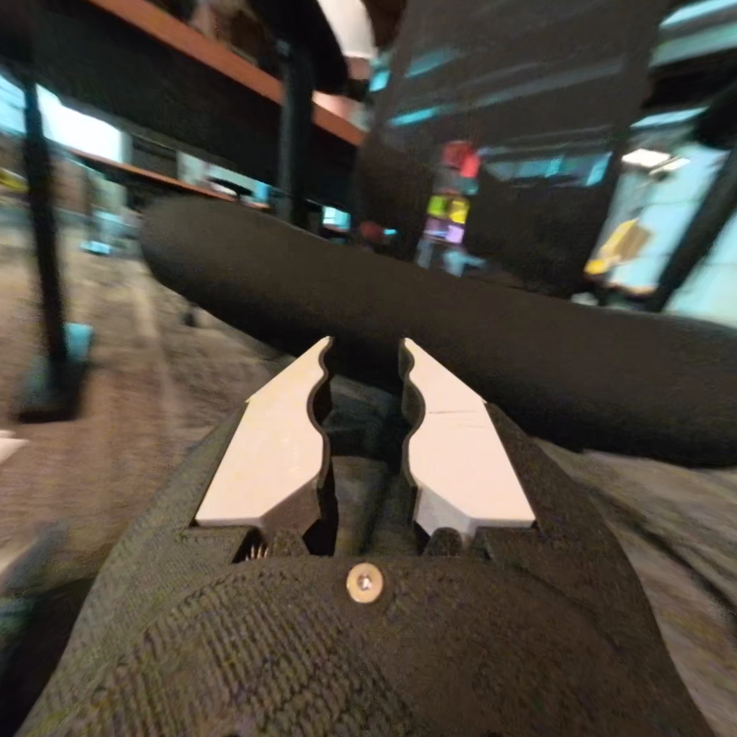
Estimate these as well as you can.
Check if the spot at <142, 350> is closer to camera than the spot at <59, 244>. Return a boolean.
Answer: false
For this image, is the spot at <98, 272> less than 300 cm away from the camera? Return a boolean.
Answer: true
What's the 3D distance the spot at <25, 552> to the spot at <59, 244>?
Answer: roughly 65.8 cm
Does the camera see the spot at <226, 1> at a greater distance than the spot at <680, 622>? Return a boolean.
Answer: true
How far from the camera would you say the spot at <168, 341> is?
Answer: roughly 113.6 cm
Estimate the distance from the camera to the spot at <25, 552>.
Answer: roughly 38.5 cm
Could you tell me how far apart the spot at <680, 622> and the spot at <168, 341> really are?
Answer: roughly 151.3 cm
